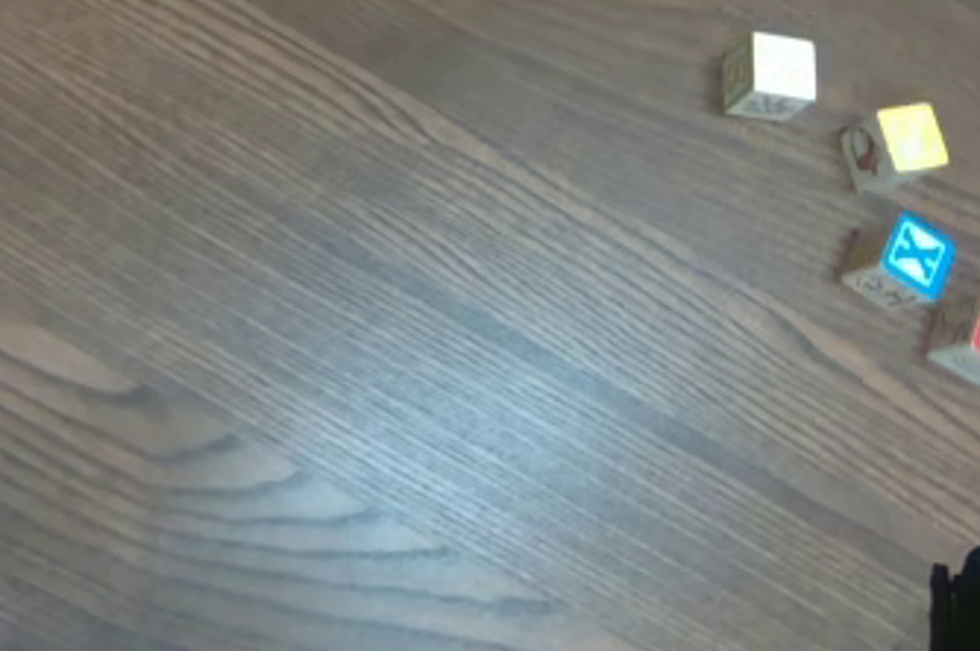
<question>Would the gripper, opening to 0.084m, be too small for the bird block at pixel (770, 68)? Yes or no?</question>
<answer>no</answer>
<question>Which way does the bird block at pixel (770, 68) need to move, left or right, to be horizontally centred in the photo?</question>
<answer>left</answer>
